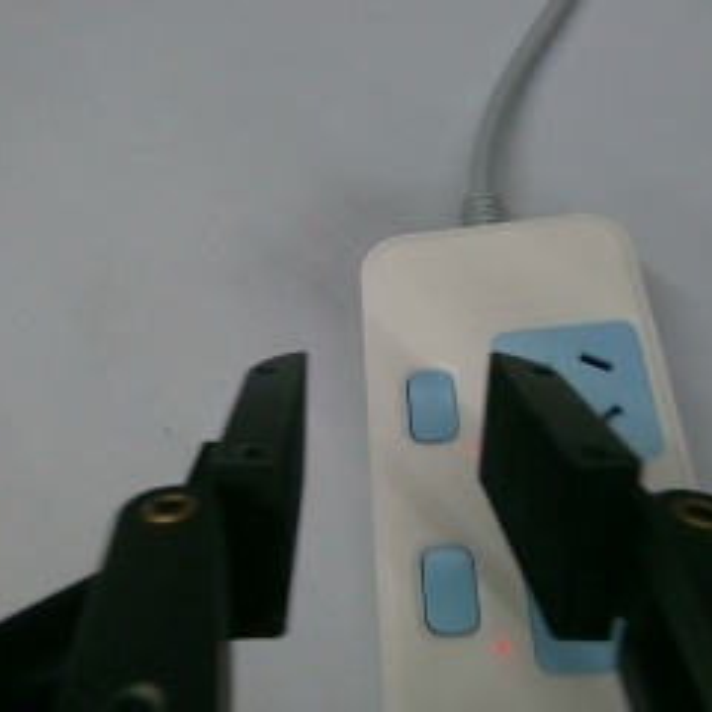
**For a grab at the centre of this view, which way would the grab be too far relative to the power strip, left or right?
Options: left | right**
left

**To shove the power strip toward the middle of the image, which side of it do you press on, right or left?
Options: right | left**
right

